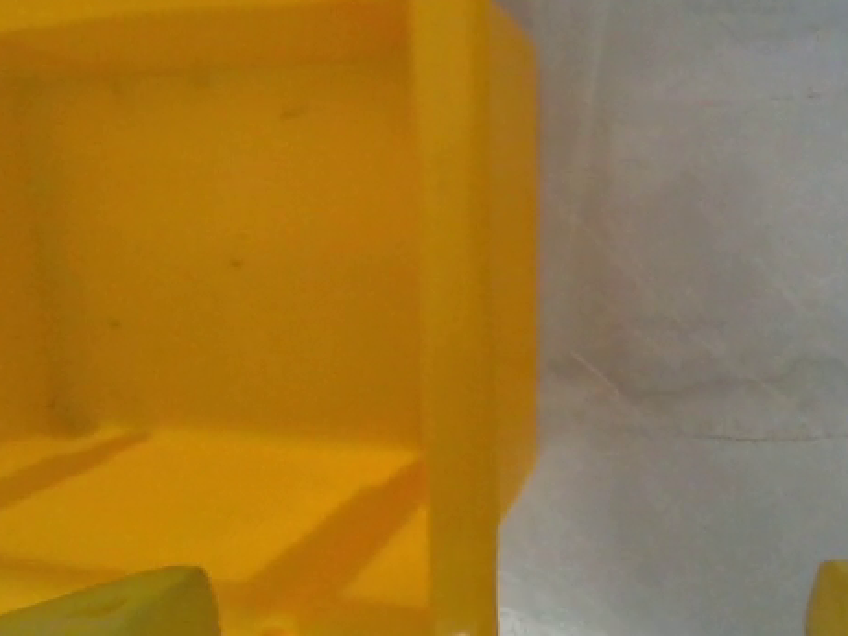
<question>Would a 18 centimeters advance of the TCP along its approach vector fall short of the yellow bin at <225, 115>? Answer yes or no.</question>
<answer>no</answer>
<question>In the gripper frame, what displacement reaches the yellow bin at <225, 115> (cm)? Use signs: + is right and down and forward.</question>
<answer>(-7.2, -4.0, 12.2)</answer>
